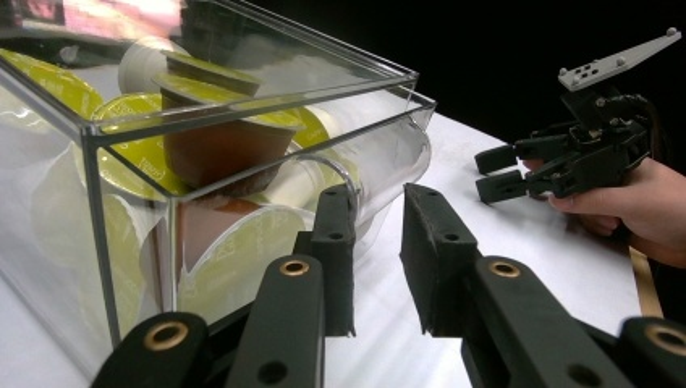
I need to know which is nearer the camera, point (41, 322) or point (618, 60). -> point (41, 322)
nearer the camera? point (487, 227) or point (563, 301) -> point (563, 301)
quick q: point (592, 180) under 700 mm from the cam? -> yes
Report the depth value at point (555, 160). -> around 309 mm
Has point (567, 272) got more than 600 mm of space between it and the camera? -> no
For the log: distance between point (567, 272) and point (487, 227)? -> around 68 mm
